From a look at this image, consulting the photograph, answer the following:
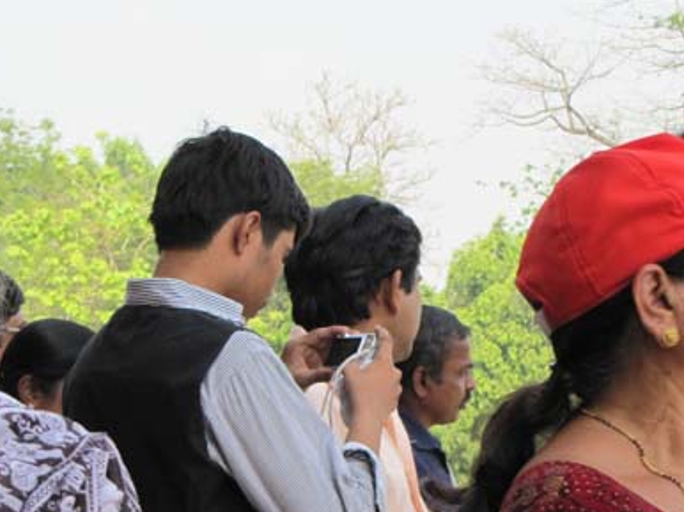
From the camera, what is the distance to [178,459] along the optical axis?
3.48 meters

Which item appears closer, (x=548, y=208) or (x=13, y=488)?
(x=13, y=488)

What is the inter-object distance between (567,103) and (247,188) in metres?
20.5

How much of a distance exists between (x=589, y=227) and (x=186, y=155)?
5.47 feet

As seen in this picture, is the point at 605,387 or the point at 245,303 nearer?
the point at 605,387

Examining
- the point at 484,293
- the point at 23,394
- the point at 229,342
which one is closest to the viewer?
the point at 229,342

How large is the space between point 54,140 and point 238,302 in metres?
27.9

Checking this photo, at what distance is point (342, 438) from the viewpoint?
4286 millimetres

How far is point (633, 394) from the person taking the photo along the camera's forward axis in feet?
8.46

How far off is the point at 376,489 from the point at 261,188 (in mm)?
744

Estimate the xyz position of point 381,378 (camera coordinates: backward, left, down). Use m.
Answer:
(-4.03, -0.09, 0.29)

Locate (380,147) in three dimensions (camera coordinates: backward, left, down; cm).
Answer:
(-2887, -64, -180)

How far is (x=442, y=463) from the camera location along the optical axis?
5.70m

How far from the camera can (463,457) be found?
67.8ft

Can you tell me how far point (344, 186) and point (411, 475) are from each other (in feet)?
76.8

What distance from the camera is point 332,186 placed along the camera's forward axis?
27733 millimetres

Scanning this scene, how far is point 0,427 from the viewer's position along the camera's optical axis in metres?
1.78

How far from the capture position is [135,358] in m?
3.64

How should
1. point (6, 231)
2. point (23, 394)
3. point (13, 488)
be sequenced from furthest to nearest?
point (6, 231)
point (23, 394)
point (13, 488)

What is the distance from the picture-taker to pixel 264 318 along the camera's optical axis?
25.0 m

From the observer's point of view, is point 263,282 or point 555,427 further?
point 263,282

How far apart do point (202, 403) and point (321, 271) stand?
1442mm

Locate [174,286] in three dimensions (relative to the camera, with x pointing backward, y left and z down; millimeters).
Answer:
(-3791, 366, 66)
